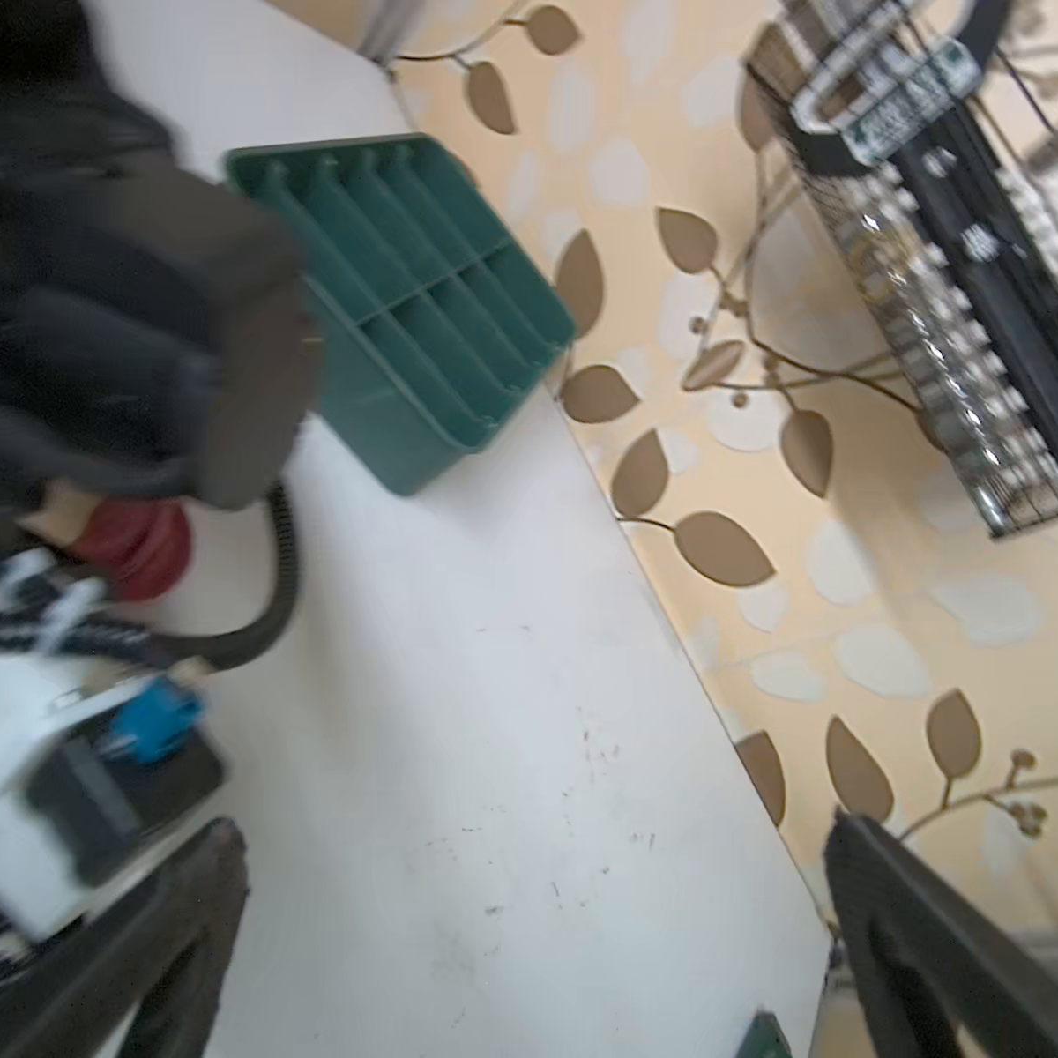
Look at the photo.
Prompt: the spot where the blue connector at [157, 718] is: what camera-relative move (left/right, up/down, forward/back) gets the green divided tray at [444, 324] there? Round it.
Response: left: 2 cm, down: 19 cm and back: 34 cm

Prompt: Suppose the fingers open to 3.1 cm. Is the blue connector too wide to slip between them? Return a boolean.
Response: false

